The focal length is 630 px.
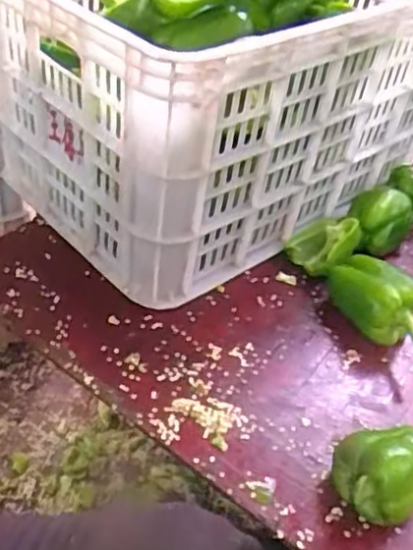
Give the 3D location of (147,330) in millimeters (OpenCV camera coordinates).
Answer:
(-62, 59, 666)

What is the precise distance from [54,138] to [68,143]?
0.087 ft

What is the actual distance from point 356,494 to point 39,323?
0.350 m

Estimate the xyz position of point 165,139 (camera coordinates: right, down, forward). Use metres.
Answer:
(-0.036, -0.117, 0.547)

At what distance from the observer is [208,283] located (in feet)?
2.356

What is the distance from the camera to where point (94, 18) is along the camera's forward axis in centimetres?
53.5

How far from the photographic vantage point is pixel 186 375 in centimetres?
62.8

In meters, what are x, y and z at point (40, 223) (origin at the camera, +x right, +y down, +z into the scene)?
(-0.208, -0.065, 0.785)

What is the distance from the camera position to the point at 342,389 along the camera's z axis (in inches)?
25.32

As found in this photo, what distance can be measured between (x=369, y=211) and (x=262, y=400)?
0.947 feet

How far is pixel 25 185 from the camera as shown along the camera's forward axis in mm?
799

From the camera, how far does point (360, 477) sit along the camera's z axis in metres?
0.517

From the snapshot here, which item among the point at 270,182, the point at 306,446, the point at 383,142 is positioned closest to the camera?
the point at 306,446

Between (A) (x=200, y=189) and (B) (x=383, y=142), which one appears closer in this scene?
(A) (x=200, y=189)

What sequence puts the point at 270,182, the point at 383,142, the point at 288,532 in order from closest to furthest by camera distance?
the point at 288,532 < the point at 270,182 < the point at 383,142

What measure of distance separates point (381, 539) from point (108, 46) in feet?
1.543

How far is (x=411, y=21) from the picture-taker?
26.54 inches

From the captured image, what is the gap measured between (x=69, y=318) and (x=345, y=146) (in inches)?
14.69

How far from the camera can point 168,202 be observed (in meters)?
0.592

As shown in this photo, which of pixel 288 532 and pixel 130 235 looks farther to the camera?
pixel 130 235

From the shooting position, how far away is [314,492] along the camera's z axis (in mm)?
553

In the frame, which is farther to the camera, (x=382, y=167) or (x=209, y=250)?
(x=382, y=167)

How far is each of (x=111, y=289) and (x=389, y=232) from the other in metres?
0.340
